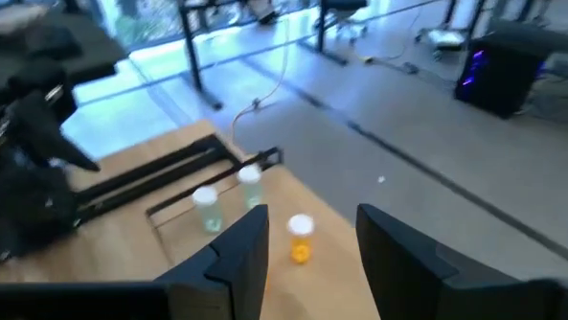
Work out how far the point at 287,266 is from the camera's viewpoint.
roughly 1ft

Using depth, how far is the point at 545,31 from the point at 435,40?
roughly 4ft

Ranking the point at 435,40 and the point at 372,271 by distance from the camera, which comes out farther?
the point at 435,40

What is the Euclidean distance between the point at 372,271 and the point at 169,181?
roughly 2ft

